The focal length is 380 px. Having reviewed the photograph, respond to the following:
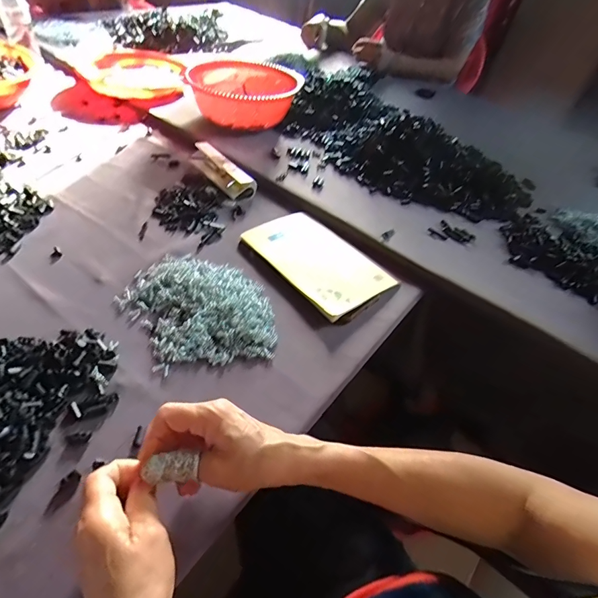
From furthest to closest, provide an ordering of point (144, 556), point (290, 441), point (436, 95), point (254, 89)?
point (436, 95)
point (254, 89)
point (290, 441)
point (144, 556)

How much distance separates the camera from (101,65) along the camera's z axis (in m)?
0.946

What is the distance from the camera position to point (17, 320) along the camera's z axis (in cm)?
44.4

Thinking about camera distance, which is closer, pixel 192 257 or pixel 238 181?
pixel 192 257

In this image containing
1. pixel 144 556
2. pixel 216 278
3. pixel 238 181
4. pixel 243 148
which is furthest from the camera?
pixel 243 148

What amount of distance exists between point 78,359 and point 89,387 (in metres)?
0.033

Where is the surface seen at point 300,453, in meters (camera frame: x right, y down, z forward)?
(0.001, 0.120, 0.299)

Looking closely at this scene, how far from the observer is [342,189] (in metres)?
0.709

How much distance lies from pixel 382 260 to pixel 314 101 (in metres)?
0.511

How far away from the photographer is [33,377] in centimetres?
37.6

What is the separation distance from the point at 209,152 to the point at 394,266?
1.294 ft

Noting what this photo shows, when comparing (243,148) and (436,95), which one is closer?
(243,148)

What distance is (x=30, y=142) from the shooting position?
724mm

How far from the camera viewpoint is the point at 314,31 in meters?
1.261

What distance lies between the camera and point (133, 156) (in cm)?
73.1

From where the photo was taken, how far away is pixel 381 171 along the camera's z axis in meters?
0.731

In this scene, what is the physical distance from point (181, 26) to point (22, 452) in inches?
50.99

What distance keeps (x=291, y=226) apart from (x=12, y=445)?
44.9cm

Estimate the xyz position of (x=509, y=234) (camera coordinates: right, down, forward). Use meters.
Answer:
(0.366, -0.113, 0.667)

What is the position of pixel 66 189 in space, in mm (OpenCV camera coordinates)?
(-383, -181, 632)

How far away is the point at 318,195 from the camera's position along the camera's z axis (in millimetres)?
685

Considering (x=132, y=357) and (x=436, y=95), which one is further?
(x=436, y=95)

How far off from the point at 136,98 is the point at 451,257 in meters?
0.797
